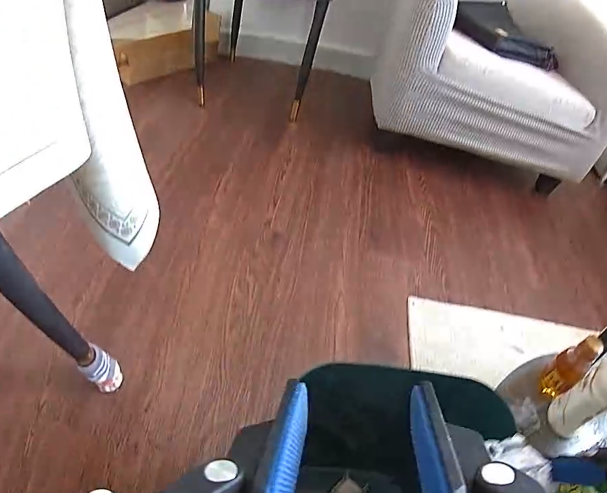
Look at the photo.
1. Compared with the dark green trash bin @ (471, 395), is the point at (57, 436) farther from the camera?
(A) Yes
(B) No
(A) Yes
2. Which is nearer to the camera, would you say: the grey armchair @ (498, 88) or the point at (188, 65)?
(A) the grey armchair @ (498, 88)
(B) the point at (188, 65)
(A) the grey armchair @ (498, 88)
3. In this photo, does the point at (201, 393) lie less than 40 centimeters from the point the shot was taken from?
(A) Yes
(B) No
(B) No
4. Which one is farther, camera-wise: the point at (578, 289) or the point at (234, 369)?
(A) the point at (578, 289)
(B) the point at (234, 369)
(A) the point at (578, 289)
